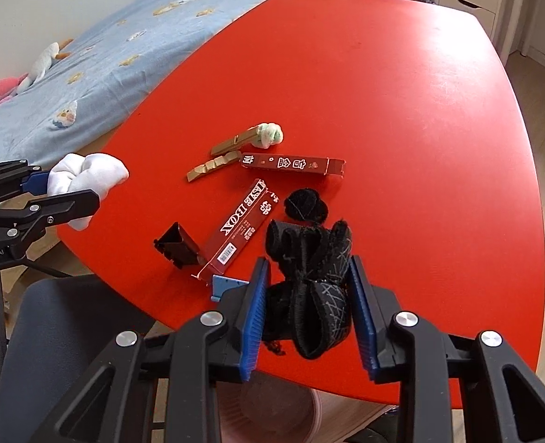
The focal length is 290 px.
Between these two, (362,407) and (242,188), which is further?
(362,407)

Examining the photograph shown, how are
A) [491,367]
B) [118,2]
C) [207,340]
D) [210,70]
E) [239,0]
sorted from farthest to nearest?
[118,2] → [239,0] → [210,70] → [207,340] → [491,367]

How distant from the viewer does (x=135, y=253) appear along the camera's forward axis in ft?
0.803

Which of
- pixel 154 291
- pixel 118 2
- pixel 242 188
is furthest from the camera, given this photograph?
pixel 118 2

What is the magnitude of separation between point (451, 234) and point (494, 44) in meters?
1.354

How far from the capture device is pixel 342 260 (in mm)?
102

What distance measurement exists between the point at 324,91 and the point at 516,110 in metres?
0.249

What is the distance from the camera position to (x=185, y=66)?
419 millimetres

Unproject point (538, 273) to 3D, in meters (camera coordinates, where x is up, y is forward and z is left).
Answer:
(-0.050, 0.153, -0.209)

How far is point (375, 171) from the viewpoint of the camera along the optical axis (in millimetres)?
238

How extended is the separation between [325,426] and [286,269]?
1.940 ft

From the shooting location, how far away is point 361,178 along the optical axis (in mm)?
237

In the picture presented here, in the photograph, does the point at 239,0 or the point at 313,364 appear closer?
the point at 313,364

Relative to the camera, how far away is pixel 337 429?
49.2cm

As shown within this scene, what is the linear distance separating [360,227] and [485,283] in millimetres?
110

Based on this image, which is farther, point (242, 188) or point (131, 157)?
point (131, 157)

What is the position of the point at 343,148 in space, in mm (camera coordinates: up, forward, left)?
(68, 259, -66)

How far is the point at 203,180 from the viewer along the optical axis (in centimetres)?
27.2

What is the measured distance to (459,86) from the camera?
10.86 inches

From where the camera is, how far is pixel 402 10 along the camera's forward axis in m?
0.421

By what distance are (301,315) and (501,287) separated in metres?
0.173

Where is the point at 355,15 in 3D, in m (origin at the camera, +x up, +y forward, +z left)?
(0.387, 0.424, -0.147)

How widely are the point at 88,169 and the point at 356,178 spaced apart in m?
0.212
